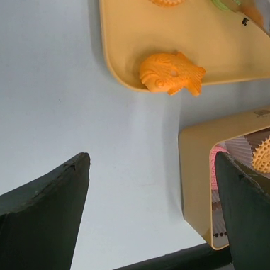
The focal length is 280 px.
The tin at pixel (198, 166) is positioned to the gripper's right.
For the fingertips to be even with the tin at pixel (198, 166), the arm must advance 4.9 centimetres.
